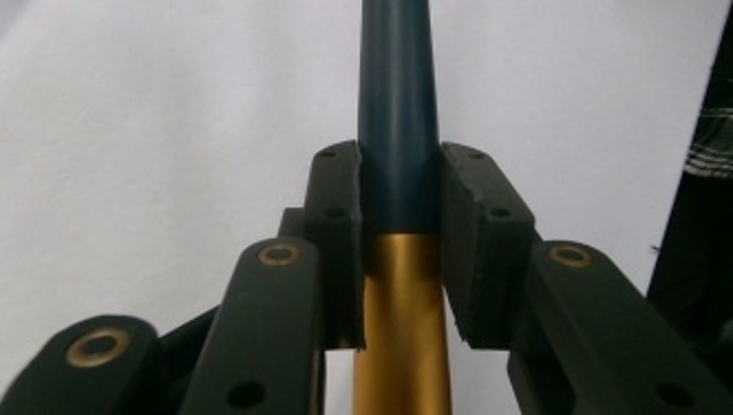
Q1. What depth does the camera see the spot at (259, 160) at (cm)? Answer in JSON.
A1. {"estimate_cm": 18.0}

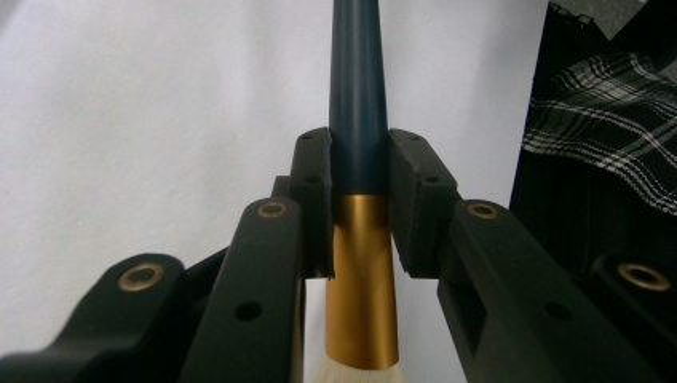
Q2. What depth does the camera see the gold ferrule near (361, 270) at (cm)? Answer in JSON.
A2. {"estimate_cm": 8.8}

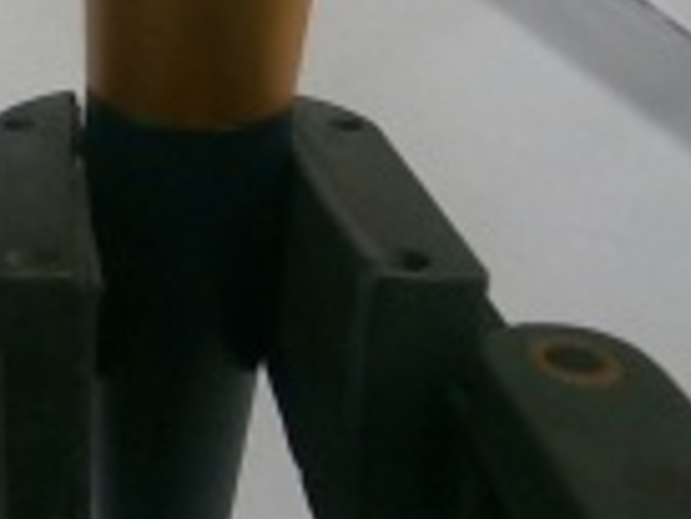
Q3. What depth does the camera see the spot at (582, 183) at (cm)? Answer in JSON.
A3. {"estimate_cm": 23.7}

